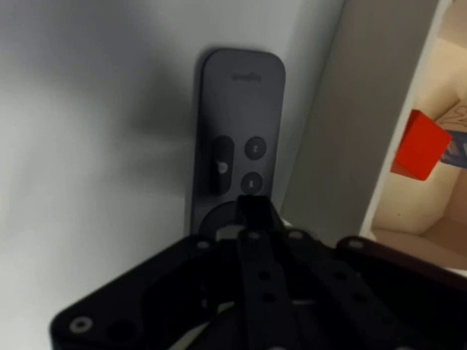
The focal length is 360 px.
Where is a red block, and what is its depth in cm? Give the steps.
Location: (426, 139)
Edges: (412, 177), (432, 120)
Size in pixels = √((432 − 412)² + (177 − 120)²) = 60 px
Real size ≈ 3.2 cm
Depth = focal length × real size / size in pixels = 360 × 3.2 / 60 = 19.2 cm
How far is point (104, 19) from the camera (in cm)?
16.8
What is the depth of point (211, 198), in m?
0.202
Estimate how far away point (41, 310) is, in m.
0.192
